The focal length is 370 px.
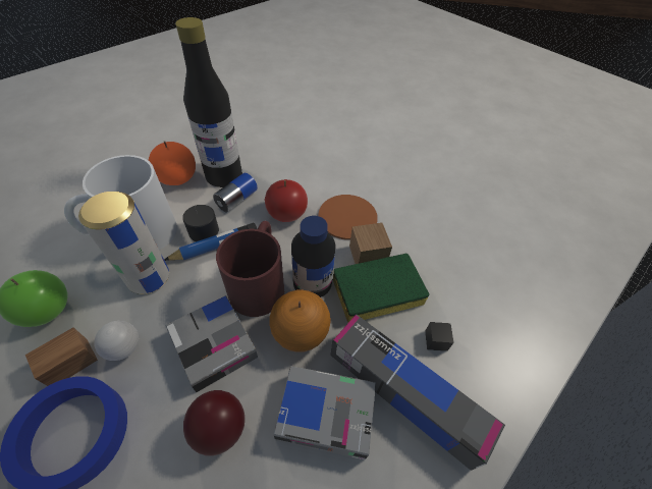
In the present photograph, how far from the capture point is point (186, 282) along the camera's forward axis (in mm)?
482

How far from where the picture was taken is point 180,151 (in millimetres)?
556

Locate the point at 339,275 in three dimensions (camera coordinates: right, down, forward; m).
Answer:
(0.017, 0.039, 0.469)

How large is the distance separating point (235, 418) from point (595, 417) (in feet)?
2.574

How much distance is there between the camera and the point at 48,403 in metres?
0.372

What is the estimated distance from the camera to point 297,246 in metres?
0.415

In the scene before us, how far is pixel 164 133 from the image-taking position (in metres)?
0.673

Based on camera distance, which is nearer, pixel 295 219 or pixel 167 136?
pixel 295 219

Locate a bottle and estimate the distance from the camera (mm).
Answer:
(313, 257), 411 mm

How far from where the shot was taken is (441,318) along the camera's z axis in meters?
0.466

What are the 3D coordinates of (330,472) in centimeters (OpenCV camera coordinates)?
(0.4, 22.0, 35.8)

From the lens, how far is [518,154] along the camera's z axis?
67.8 centimetres

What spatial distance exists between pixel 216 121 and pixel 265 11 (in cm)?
71.1

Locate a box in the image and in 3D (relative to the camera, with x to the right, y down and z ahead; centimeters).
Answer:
(211, 342), at (-12.6, 10.8, 40.7)

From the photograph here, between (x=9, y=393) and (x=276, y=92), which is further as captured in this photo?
(x=276, y=92)

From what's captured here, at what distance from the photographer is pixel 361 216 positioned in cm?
56.2

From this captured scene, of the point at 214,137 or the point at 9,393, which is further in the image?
the point at 214,137

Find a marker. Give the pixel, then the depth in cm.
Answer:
(204,245), 50.0 cm

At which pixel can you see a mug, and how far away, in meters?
(249, 263), 0.481 meters

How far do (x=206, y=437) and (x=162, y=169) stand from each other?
38.1 centimetres

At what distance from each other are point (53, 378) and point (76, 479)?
0.365 feet
